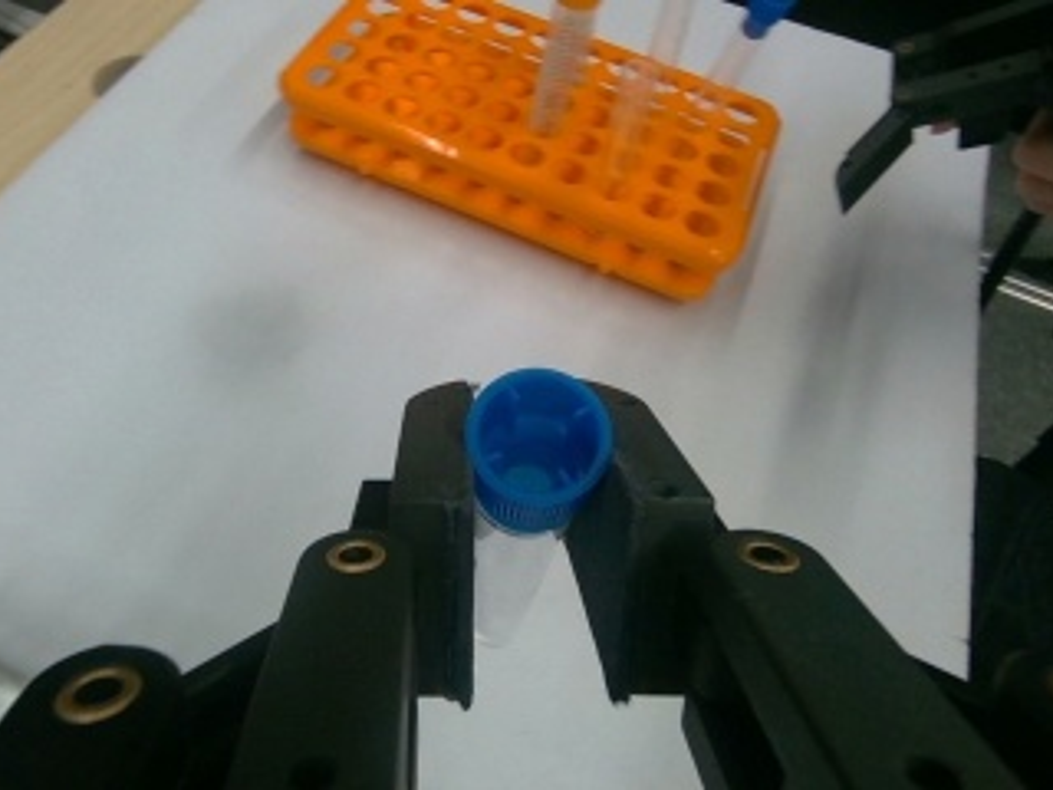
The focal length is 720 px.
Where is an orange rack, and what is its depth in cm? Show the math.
Location: (409, 83)
Edge pixels: (309, 43), (752, 212)
Size in the image = √((752 − 309)² + (212 − 43)²) = 474 px
True size ≈ 23.9 cm
Distance from the camera = focal length × true size ÷ size in the image = 720 × 23.9 ÷ 474 = 36.3 cm
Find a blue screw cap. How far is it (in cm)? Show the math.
Location: (538, 432)
Edge pixels: (538, 370), (538, 531)
Size in the image = 531 − 370 = 161 px
True size ≈ 2.1 cm
Distance from the camera = focal length × true size ÷ size in the image = 720 × 2.1 ÷ 161 = 9.4 cm
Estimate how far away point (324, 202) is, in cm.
38.0
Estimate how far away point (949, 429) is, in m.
0.350
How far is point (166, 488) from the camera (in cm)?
29.8
